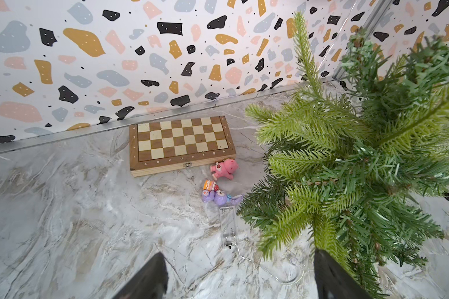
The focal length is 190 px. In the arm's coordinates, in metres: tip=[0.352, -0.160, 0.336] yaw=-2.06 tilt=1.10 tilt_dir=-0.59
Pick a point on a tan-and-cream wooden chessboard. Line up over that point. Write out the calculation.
Tan-and-cream wooden chessboard: at (181, 142)
Going straight down, the gripper lands at: (208, 290)
Error right in the picture ≈ -0.092 m
Error up in the picture ≈ 0.275 m
Picture right, in the arm's axes = (cos(yaw), sin(yaw)) = (cos(-2.06), sin(-2.06)) = (-0.470, -0.883)
Picture up, in the arm's axes = (-sin(yaw), cos(yaw)) = (0.883, -0.470)
Move = error right × picture right + error up × picture up = -0.092 × (-0.470, -0.883) + 0.275 × (0.883, -0.470) = (0.286, -0.048) m
Target = tip + move = (0.352, -0.160) + (0.286, -0.048) = (0.638, -0.208) m
Length of the move = √(0.286² + (-0.048)²) = 0.290 m
Lined up already (within 0.02 m)? 0.290 ≥ 0.02, so no
